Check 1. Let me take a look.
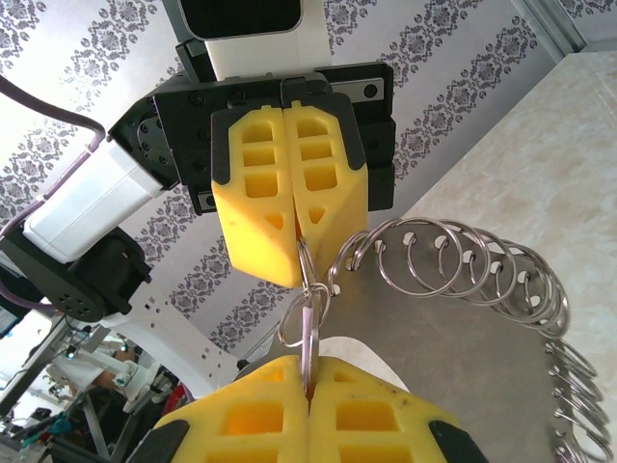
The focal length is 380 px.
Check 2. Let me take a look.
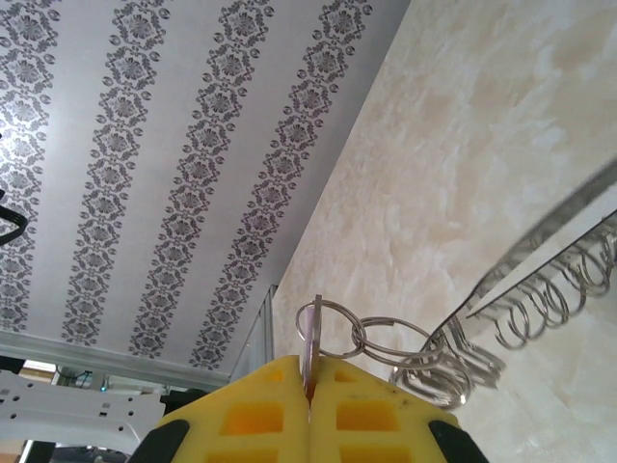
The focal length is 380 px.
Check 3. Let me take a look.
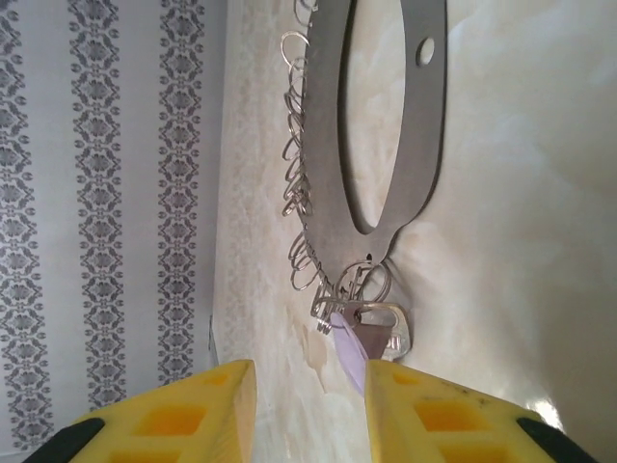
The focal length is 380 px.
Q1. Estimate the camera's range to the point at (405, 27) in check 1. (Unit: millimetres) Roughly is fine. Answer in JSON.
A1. {"value_mm": 670}

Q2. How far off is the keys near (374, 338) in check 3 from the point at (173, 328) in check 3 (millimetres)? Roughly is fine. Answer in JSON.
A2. {"value_mm": 735}

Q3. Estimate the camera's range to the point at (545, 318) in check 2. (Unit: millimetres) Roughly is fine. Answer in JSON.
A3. {"value_mm": 195}

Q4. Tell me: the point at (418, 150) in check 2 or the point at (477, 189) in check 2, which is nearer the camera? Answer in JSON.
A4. {"value": "point at (477, 189) in check 2"}

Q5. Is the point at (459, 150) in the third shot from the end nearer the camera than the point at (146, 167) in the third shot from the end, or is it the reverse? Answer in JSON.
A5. {"value": "point at (146, 167) in the third shot from the end"}

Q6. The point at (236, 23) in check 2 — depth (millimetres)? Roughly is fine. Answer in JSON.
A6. {"value_mm": 549}

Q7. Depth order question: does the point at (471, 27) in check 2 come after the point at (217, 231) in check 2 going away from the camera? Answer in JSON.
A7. {"value": false}

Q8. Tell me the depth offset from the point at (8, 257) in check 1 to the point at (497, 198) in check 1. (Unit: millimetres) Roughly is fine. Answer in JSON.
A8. {"value_mm": 186}

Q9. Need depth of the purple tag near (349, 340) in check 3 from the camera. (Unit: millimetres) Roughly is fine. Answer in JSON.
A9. {"value_mm": 133}

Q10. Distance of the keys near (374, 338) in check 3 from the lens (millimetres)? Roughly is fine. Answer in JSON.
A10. {"value_mm": 129}

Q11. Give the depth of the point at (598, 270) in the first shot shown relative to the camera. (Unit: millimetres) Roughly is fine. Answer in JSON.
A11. {"value_mm": 368}

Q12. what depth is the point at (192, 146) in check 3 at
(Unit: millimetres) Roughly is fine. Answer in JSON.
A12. {"value_mm": 693}

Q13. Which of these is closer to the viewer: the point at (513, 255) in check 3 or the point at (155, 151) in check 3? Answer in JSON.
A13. {"value": "point at (513, 255) in check 3"}

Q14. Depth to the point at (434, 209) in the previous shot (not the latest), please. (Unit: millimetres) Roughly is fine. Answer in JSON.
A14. {"value_mm": 319}

